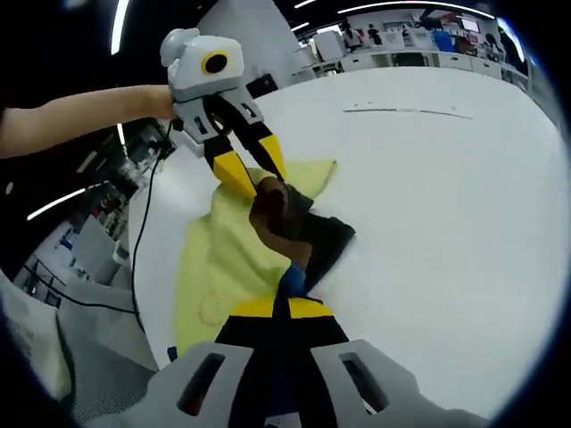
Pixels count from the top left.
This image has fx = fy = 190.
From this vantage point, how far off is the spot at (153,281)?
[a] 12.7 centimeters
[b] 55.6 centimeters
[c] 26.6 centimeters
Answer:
c
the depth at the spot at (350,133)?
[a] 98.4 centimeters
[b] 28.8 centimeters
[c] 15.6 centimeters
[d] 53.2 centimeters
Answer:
b
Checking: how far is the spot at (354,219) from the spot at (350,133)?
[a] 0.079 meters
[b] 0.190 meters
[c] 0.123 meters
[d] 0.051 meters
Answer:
b
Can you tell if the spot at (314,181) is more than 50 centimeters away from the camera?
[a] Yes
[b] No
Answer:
b
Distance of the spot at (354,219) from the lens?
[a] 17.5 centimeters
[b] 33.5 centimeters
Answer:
a
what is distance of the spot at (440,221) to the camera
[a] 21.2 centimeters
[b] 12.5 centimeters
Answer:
b
